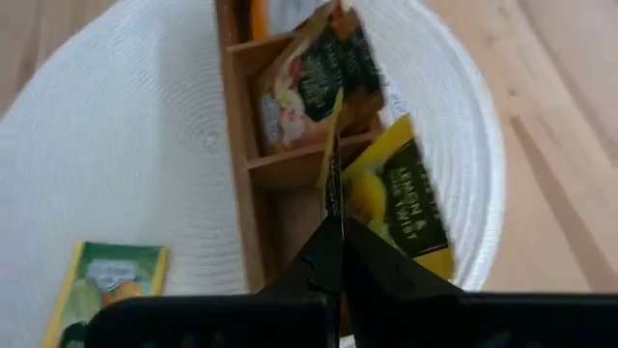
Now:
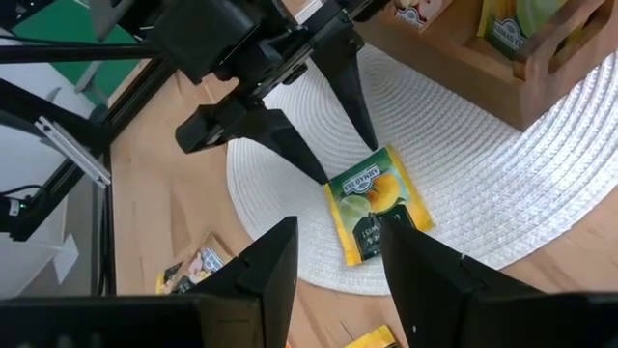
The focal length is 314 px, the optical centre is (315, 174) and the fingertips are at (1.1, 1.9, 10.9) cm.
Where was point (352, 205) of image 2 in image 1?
[82, 298]
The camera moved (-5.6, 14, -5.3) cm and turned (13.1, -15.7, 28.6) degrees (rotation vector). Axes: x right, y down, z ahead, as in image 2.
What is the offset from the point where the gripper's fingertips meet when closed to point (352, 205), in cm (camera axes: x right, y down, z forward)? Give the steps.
Match in image 1: (82, 298)
Lens distortion: small
With the camera's turn undone = (82, 298) rotated by (-13.1, 15.7, -28.6) degrees = (270, 449)
Disparity in y = 449 − 205 = 244 px
Pixels from centre = 449 − 174 = 275 px
Depth = (focal length × move down − pixels from centre × move ahead) ÷ disparity = (314 × 14 − 275 × (-5.3)) ÷ 244 = (4396 − (-1457.5)) ÷ 244 = 5853.5 ÷ 244 = 24.0 cm
Right of the camera = (x − centre x) × depth ÷ focal length = (352 − 315) × 24.0 ÷ 314 = 2.8 cm
Down from the camera = (y − centre y) × depth ÷ focal length = (205 − 174) × 24.0 ÷ 314 = 2.4 cm
From the fingertips = (right, down, depth) − fingertips = (2.8, 2.4, 24.0) − (1.1, 1.9, 10.9) = (1.7, 0.5, 13.1) cm
Would the fingertips close on that exact spot? no
